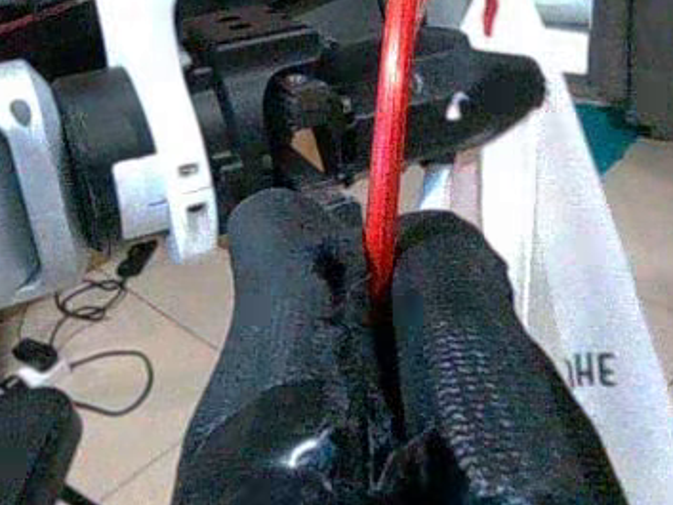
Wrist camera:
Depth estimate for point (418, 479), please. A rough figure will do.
Depth: 63mm.

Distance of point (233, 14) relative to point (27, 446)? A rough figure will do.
737mm or so.

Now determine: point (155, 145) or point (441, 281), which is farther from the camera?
Point (155, 145).

